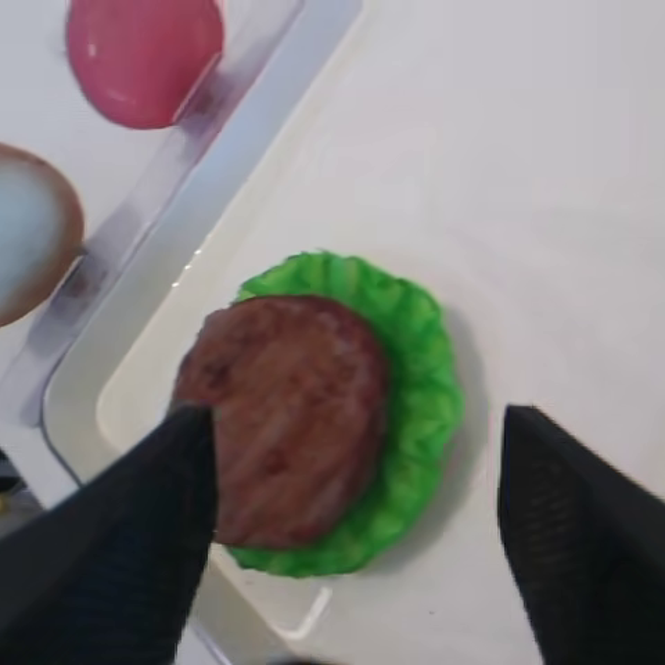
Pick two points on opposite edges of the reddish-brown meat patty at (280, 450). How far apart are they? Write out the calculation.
Actual span ≈ 8.4 cm
Opposite edges: (280, 297), (280, 547)
Span in pixels = 547 - 297 = 250 px
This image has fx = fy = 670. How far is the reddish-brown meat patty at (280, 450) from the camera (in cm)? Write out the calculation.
Depth = focal length * actual span / span in pixels = 670 * 8.4 / 250 = 22.5 cm
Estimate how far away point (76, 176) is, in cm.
38.2
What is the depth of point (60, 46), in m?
0.421
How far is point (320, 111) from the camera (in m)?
0.317
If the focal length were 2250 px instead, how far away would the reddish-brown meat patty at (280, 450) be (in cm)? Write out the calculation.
Depth = focal length * actual span / span in pixels = 2250 * 8.4 / 250 = 75.6 cm
